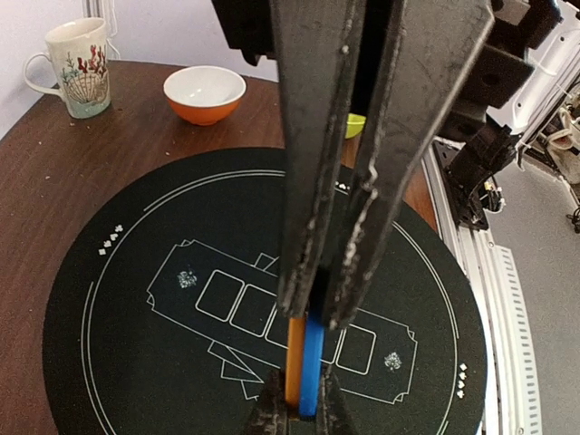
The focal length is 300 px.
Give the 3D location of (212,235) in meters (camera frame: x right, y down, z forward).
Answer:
(-0.091, 0.009, 0.314)

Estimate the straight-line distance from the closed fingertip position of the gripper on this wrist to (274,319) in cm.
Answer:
18.9

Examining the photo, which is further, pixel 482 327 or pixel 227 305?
pixel 482 327

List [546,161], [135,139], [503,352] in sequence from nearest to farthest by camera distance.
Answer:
[503,352]
[135,139]
[546,161]

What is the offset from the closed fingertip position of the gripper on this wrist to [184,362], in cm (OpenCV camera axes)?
(-10.0, 6.6, 14.1)

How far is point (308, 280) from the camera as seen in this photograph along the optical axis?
0.061 metres

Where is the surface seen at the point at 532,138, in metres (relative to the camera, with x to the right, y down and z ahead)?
(0.560, -0.212, 0.564)

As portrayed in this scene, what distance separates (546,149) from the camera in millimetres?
767

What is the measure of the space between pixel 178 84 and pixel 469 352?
525 mm

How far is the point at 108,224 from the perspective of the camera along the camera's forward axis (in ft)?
0.951

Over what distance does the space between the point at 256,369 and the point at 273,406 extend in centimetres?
19.7

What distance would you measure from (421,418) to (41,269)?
420 millimetres

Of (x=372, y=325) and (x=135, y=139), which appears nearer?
(x=372, y=325)

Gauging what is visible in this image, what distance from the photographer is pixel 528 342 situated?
0.321 meters

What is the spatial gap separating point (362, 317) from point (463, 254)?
201mm

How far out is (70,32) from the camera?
29.9 cm

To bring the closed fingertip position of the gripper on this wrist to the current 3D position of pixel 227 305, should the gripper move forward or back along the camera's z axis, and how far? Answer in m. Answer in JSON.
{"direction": "forward", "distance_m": 0.182}

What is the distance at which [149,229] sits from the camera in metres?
0.299

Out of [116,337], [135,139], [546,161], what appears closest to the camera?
[116,337]

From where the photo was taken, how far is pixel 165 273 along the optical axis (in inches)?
10.92

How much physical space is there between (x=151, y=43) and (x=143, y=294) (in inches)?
21.49

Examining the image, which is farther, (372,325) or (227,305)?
(372,325)

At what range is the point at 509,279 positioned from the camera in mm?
378

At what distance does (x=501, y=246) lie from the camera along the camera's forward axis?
1.355 ft

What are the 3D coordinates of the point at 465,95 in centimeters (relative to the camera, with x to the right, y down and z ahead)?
(5.7, -4.5, 8.7)

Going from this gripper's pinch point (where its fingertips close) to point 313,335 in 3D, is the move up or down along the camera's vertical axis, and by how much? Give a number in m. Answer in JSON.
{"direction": "up", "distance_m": 0.027}

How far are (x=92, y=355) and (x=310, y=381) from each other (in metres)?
0.249
